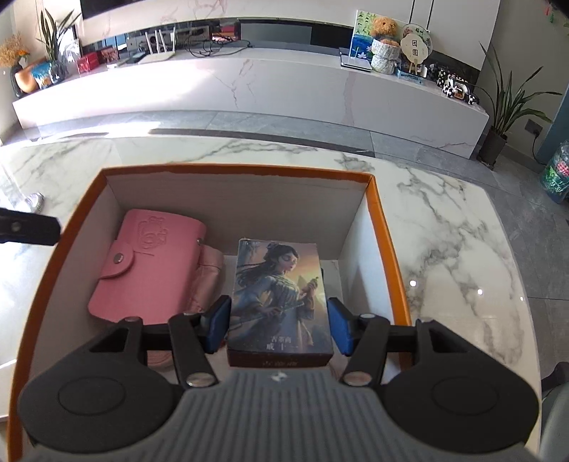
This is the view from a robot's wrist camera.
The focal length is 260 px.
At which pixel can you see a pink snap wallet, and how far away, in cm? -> [152, 270], 19.0cm
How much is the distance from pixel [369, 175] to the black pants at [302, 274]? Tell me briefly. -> I'd need a view that shows the black pants, and this one doesn't.
